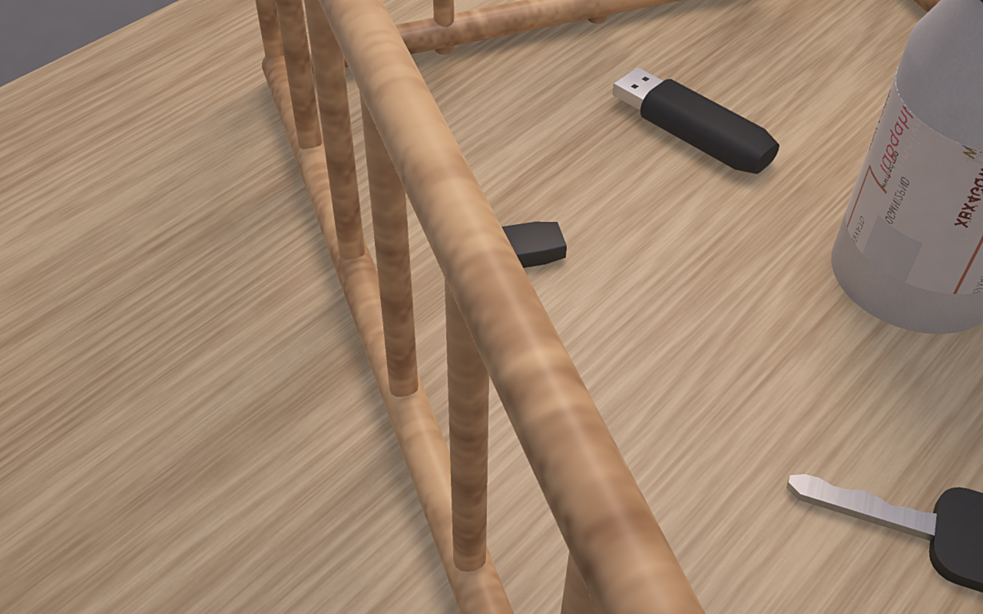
Of point column 498, row 409 and the plug located at column 698, row 121, the camera is farther from the plug located at column 698, row 121.
Point column 373, row 314 appears at a camera distance of 25.0 cm.
In camera coordinates, point column 434, row 250 has a depth of 14.0 cm.
The distance separating the plug located at column 698, row 121 and point column 412, row 37 is roughly 9.4 cm.
